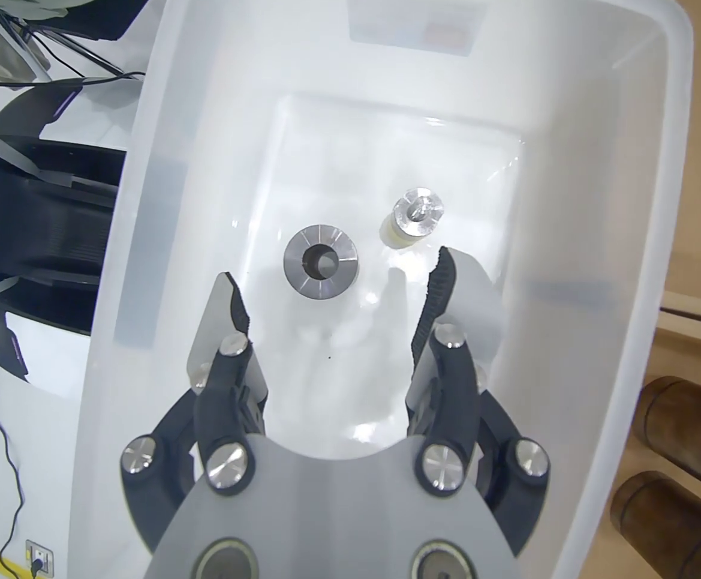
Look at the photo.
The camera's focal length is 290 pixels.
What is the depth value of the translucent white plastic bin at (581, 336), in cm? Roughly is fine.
11 centimeters.
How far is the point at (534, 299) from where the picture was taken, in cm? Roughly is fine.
15 centimeters.
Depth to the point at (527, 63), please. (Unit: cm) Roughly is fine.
12 centimeters.
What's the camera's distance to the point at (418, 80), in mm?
152 millimeters.
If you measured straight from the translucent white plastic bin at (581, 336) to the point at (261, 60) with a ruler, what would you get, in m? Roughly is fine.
0.22 meters.
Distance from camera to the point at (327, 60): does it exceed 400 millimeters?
No.
